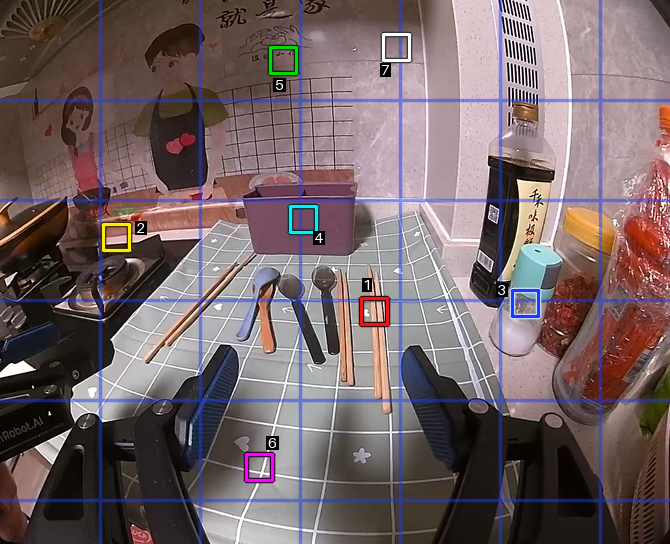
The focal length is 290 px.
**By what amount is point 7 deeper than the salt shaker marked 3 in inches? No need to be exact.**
approx. 7 inches

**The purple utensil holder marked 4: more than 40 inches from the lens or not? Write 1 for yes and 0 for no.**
0

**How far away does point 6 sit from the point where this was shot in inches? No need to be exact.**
approx. 7 inches

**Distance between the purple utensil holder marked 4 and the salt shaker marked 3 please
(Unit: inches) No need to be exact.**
approx. 13 inches

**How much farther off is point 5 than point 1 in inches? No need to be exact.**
approx. 4 inches

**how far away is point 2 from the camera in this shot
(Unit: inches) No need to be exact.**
approx. 25 inches

